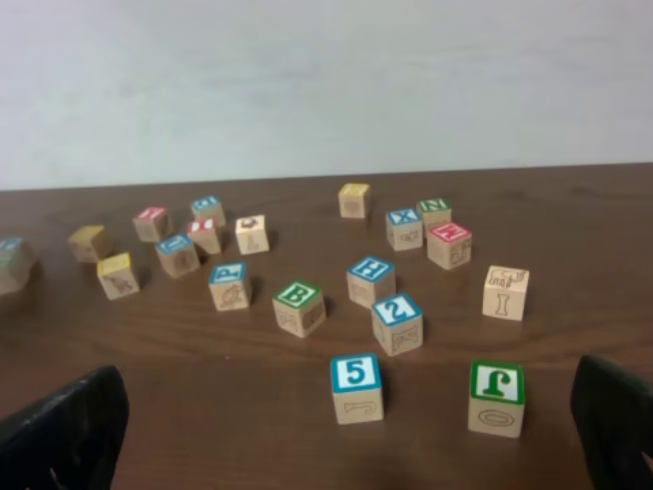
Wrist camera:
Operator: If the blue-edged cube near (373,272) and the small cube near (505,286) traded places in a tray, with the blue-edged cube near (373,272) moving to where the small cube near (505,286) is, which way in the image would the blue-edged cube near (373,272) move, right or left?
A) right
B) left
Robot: A)
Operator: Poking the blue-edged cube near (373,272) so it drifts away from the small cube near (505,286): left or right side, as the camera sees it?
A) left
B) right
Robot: B)
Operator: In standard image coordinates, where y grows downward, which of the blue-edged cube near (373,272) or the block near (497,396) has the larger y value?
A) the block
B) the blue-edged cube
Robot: A)
